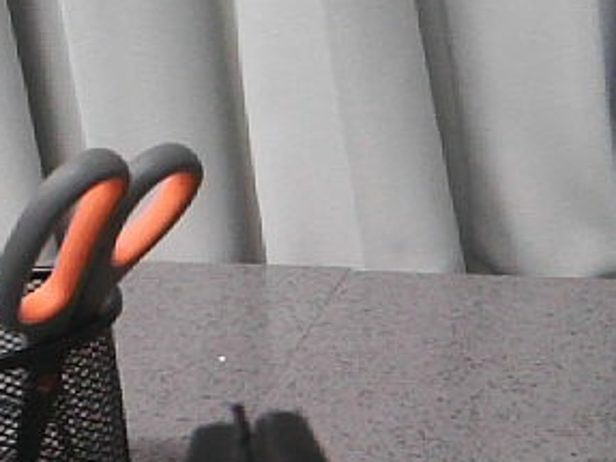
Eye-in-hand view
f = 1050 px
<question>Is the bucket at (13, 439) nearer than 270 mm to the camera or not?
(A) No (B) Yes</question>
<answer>(A)</answer>
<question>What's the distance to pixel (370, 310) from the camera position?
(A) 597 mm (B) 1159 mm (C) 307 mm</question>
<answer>(A)</answer>
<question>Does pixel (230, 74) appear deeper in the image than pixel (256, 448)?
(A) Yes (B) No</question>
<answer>(A)</answer>
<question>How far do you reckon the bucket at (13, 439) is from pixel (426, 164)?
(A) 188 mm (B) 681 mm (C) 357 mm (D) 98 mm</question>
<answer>(C)</answer>
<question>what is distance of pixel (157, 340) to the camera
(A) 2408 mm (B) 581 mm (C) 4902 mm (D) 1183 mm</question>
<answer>(B)</answer>
